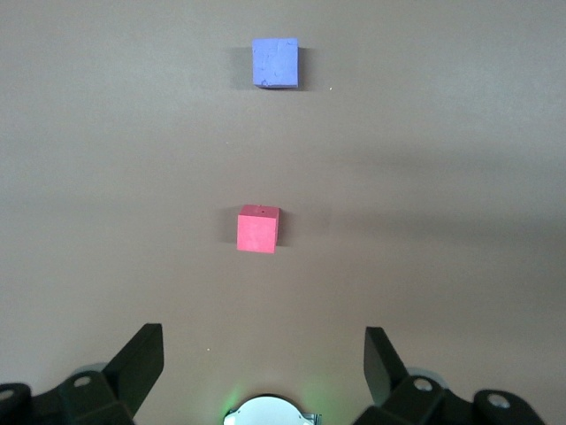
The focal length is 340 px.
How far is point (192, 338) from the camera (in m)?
0.671
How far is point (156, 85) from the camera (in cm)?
53.6
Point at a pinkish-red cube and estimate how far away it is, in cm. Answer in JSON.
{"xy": [258, 220], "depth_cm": 53.0}
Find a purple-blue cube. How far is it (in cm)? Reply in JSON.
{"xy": [276, 55], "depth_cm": 46.1}
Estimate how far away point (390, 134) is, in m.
0.538
